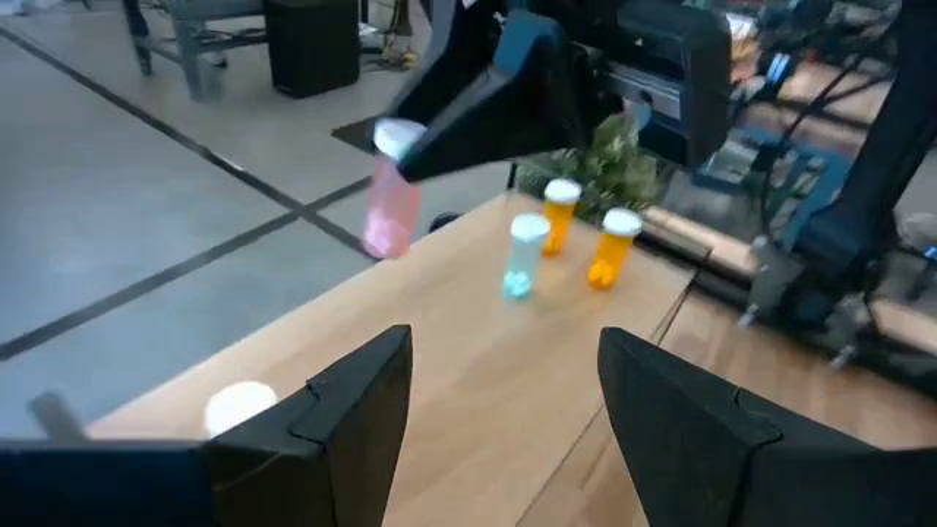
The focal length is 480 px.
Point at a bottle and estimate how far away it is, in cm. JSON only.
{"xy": [564, 191], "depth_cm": 38.3}
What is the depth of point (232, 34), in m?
3.031
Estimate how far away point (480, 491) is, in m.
0.243
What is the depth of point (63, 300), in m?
1.539
